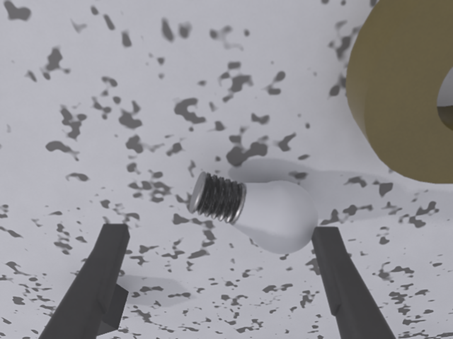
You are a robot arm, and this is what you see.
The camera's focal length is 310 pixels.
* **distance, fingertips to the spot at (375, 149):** 6 cm
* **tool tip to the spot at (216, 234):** 4 cm
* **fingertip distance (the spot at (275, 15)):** 7 cm
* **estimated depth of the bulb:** 11 cm
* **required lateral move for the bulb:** right
